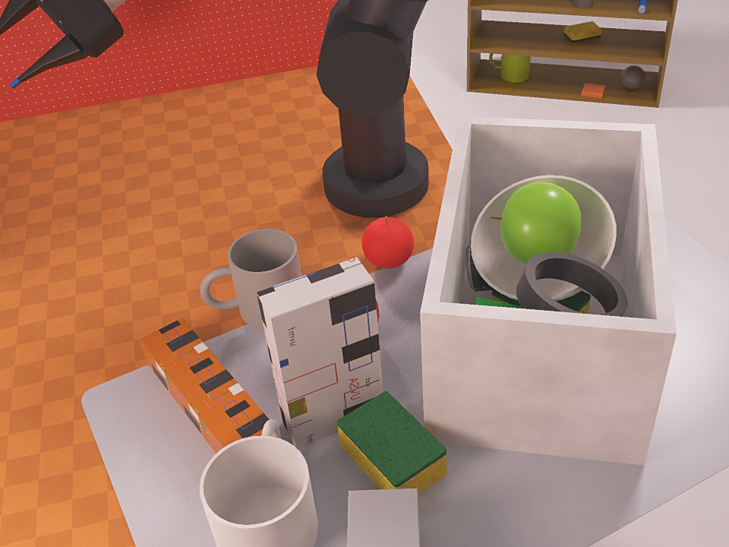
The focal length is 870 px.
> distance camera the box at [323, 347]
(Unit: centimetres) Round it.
Around 76 centimeters.
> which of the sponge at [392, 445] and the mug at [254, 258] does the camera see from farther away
I'd go with the mug.
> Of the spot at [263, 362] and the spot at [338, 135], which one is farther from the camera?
It would be the spot at [338, 135].
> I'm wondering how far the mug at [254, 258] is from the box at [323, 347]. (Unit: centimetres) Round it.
24 centimeters
